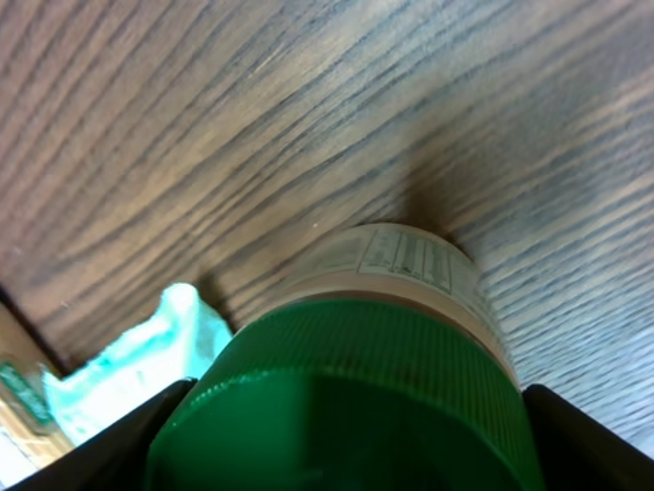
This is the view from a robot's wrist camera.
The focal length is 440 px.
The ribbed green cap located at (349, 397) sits 37mm from the gripper's fingertips.
